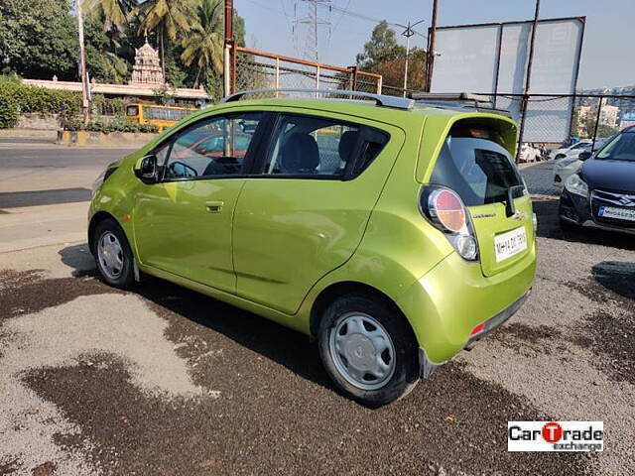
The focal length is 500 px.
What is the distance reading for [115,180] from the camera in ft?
14.2

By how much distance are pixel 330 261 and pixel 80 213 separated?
6.33 meters

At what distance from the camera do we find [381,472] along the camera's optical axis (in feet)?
7.55

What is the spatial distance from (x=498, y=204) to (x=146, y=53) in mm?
53672

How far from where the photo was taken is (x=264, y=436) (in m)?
2.53

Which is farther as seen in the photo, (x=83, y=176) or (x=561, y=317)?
(x=83, y=176)

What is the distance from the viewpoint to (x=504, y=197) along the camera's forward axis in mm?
3057

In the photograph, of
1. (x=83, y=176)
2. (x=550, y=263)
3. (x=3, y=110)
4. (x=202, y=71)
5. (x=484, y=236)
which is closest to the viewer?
(x=484, y=236)

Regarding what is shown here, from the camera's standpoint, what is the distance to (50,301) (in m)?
4.23

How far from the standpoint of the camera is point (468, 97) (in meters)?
3.91

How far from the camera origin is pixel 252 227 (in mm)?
3162

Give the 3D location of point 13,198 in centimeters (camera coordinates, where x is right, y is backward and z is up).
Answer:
(-549, -895, 71)

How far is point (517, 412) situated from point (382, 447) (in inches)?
34.9

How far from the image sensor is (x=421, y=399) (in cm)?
290

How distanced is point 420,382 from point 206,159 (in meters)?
2.23

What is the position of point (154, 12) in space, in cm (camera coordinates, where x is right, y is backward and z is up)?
(-1560, -4734, 2158)

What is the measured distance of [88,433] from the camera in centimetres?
251

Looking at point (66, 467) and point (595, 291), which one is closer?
point (66, 467)

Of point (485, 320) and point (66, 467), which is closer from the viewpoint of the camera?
point (66, 467)

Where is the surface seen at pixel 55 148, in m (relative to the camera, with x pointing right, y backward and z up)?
(-11.96, -22.58, 4.09)

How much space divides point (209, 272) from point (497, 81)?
40.5 feet

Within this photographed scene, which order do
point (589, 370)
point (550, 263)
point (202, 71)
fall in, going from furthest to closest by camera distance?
1. point (202, 71)
2. point (550, 263)
3. point (589, 370)

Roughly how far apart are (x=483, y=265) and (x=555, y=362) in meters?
1.26
